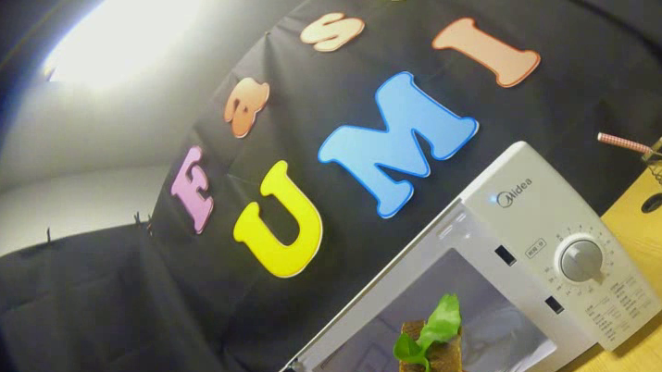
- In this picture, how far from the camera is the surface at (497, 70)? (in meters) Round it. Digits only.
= 0.62
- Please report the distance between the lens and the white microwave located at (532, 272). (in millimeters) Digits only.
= 197
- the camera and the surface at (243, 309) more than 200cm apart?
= no
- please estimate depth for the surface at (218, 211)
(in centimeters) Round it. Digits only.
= 105
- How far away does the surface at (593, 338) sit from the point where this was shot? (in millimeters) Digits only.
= 161
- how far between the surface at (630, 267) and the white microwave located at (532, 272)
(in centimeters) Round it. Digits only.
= 9
